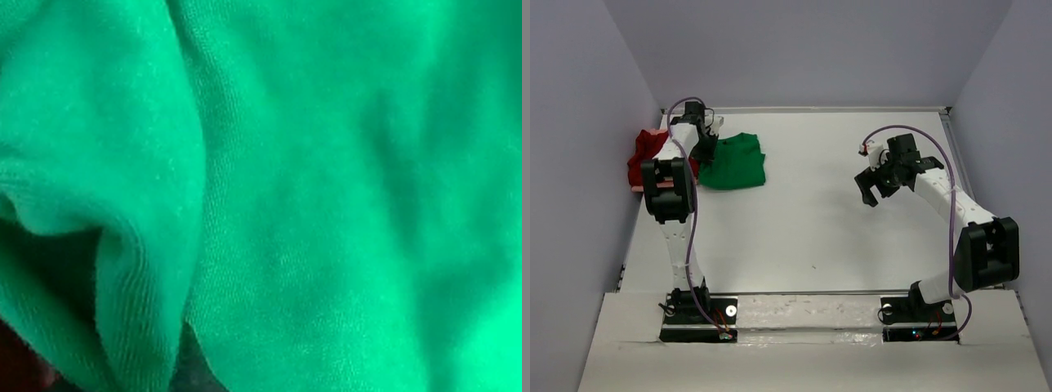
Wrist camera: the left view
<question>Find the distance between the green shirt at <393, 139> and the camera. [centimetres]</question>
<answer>Around 14.6 centimetres.</answer>
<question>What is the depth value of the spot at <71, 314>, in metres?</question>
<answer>That's 0.100 metres.</answer>
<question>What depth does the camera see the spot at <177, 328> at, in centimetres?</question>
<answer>10.4 centimetres, roughly.</answer>
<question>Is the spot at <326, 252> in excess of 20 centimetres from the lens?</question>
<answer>nope</answer>
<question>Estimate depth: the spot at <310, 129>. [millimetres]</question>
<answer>140 millimetres from the camera.</answer>
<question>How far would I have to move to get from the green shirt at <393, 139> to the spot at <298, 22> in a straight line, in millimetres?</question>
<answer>33 millimetres</answer>
